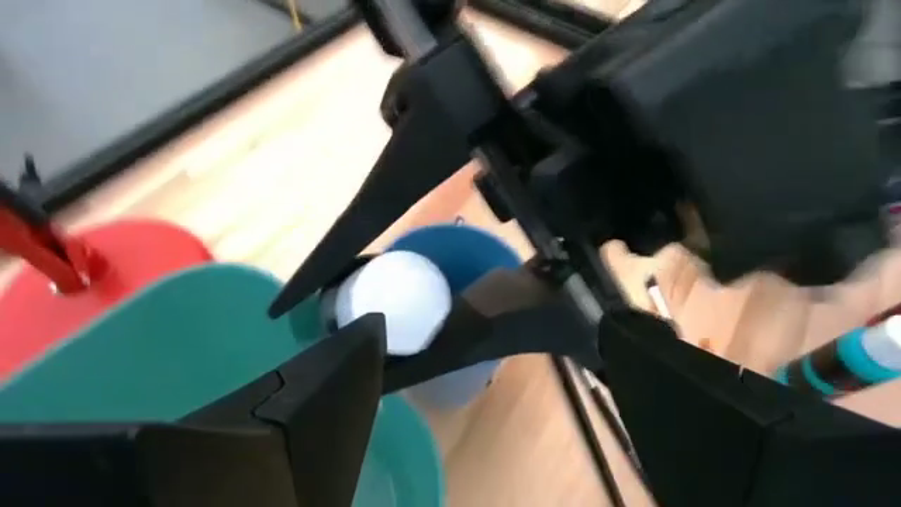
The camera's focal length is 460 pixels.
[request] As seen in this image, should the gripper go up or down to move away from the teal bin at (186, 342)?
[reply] up
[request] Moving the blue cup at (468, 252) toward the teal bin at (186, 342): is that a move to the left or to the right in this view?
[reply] left
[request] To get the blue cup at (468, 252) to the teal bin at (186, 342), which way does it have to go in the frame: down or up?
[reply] down
